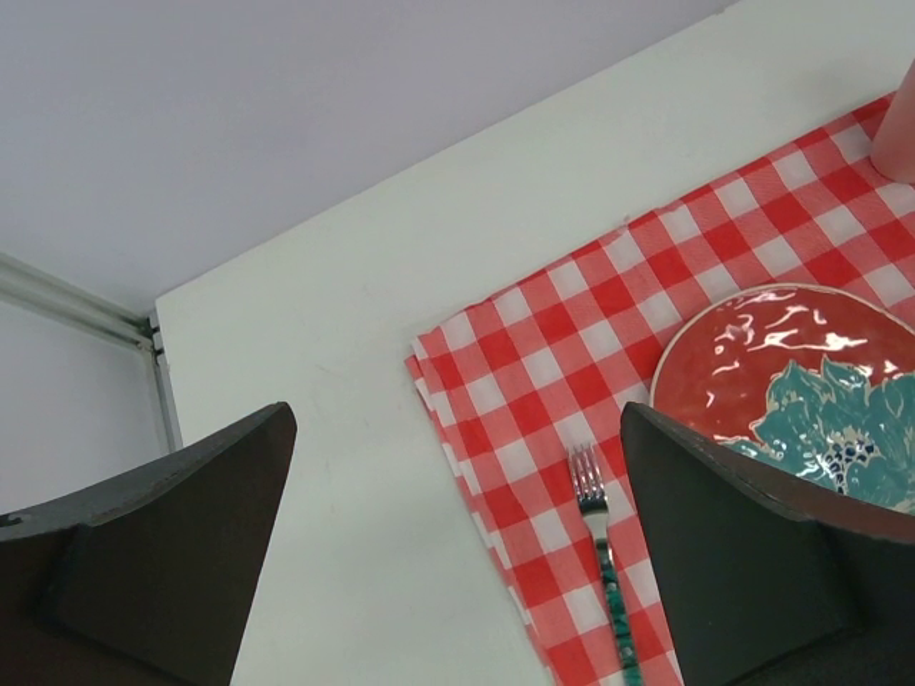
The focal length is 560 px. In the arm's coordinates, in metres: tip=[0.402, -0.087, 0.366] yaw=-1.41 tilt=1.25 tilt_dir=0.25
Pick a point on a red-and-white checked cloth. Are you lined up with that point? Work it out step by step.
Red-and-white checked cloth: pixel (529, 375)
Spot straight below the gripper: (565, 511)
Offset right in the picture ~ -0.024 m
Offset up in the picture ~ 0.118 m
Picture right, in the arm's axes = (cos(yaw), sin(yaw)) = (cos(-1.41), sin(-1.41)) = (0.160, -0.987)
Picture up, in the arm's axes = (-sin(yaw), cos(yaw)) = (0.987, 0.160)
Move = offset right * picture right + offset up * picture up = -0.024 * (0.160, -0.987) + 0.118 * (0.987, 0.160) = (0.113, 0.043) m
Target = tip + move = (0.402, -0.087) + (0.113, 0.043) = (0.515, -0.044) m
Length of the move = sqrt(0.113**2 + 0.043**2) = 0.121 m
Lined up (within 0.02 m)? 0.121 >= 0.02, so no
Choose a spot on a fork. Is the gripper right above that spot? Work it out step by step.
Fork: pixel (582, 460)
Spot straight below the gripper: (565, 511)
Offset right in the picture ~ 0.017 m
Offset up in the picture ~ 0.041 m
Picture right, in the arm's axes = (cos(yaw), sin(yaw)) = (cos(-1.41), sin(-1.41)) = (0.160, -0.987)
Picture up, in the arm's axes = (-sin(yaw), cos(yaw)) = (0.987, 0.160)
Move = offset right * picture right + offset up * picture up = 0.017 * (0.160, -0.987) + 0.041 * (0.987, 0.160) = (0.043, -0.010) m
Target = tip + move = (0.402, -0.087) + (0.043, -0.010) = (0.445, -0.097) m
Length of the move = sqrt(0.043**2 + (-0.010)**2) = 0.044 m
Lined up (within 0.02 m)? 0.044 >= 0.02, so no
